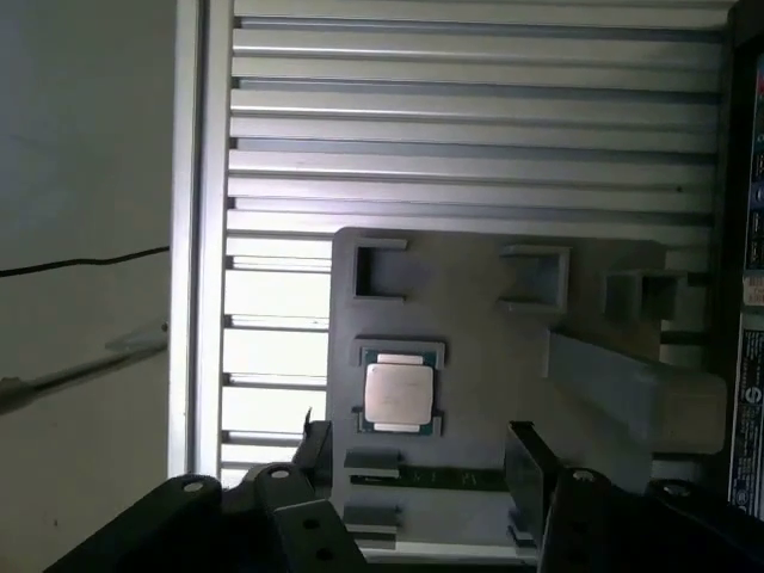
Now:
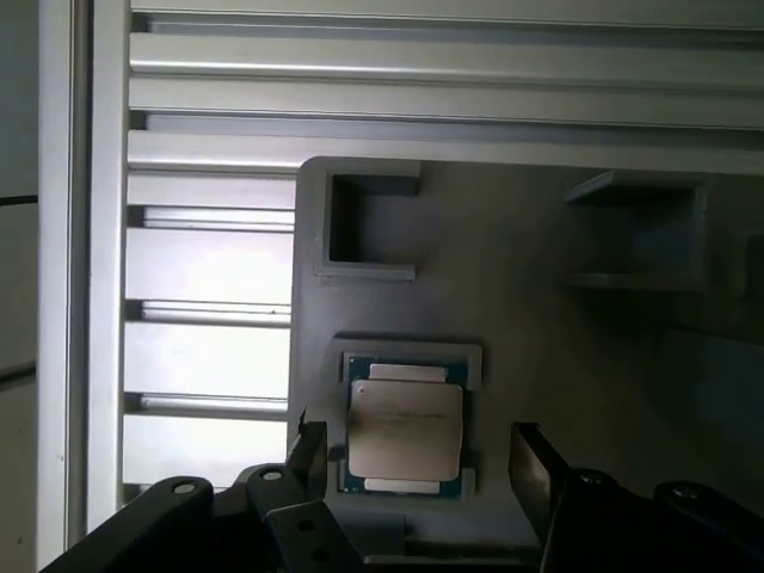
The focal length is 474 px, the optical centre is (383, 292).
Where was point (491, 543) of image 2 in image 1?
[452, 466]
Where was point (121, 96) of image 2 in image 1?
[222, 187]
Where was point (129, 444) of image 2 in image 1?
[225, 405]
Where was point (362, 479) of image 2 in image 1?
[373, 423]
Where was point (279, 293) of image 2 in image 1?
[321, 310]
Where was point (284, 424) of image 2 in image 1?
[324, 392]
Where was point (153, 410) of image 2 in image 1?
[240, 384]
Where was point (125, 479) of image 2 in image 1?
[223, 427]
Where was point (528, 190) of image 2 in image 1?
[474, 248]
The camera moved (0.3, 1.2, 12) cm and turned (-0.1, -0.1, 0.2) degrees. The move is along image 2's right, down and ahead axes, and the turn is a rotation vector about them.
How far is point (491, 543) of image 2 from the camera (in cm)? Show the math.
Match in image 1: (452, 466)
Lens distortion: small
Corrected for the turn = (452, 466) rotated by (0.1, 0.1, -0.2) degrees = (453, 465)
Disparity in y = 465 - 543 = -78 px
Pixels from centre = 465 - 292 = 173 px
Depth = (focal length * move down - pixels from centre * move ahead) / disparity = (474 * 1.2 - 173 * 12) / (-78) = (568.8 - 2076) / (-78) = -1507.2 / (-78) = 19.3 cm
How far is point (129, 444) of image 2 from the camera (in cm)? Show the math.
Match in image 1: (225, 405)
Lens distortion: small
Corrected for the turn = (225, 405) rotated by (0.1, 0.1, -0.2) degrees = (226, 405)
Disparity in x = 226 - 129 = 97 px
Pixels from centre = 226 - 383 = -157 px
Depth = (focal length * move right - pixels from centre * move ahead) / disparity = (474 * 0.3 - (-157) * 12) / 97 = (142.2 - (-1884)) / 97 = 2026.2 / 97 = 20.9 cm
